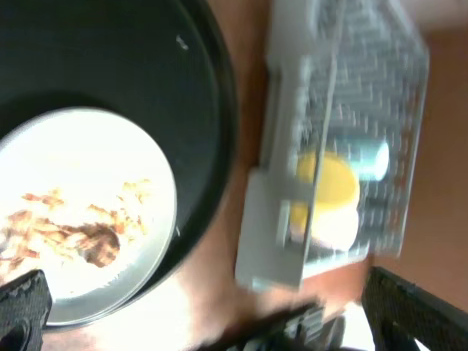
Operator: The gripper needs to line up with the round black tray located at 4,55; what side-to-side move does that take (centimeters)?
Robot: 15.3 left
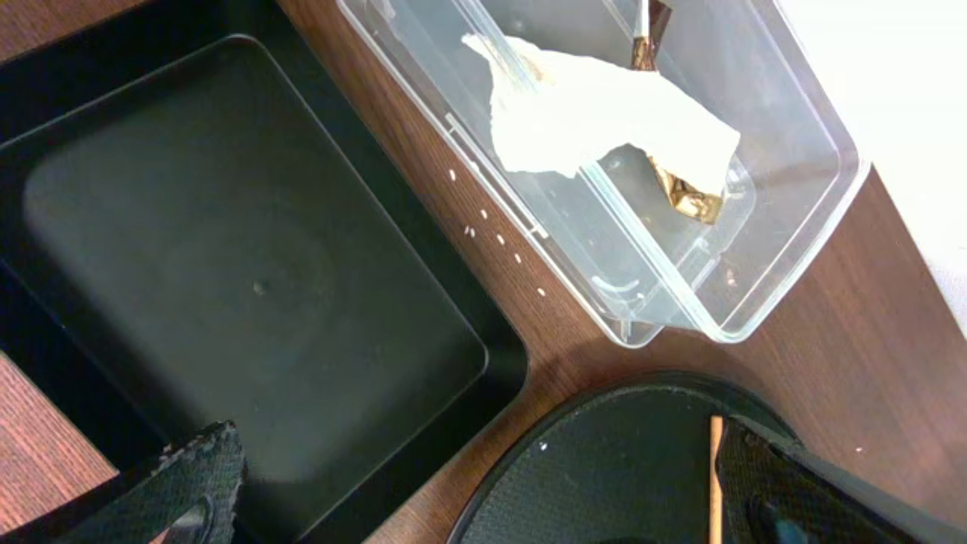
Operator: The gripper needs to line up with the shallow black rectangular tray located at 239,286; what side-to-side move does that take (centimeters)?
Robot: 13.6 left
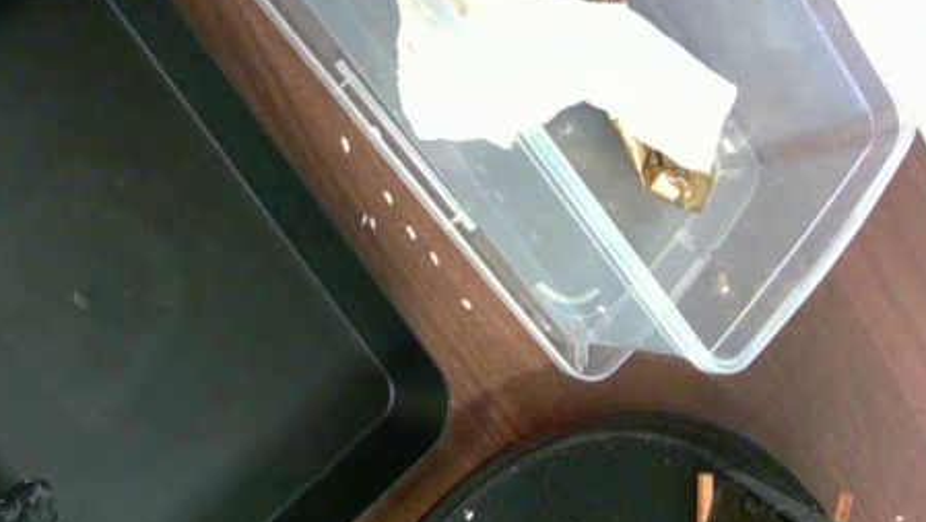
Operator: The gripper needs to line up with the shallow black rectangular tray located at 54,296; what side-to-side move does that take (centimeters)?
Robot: 13.6 left
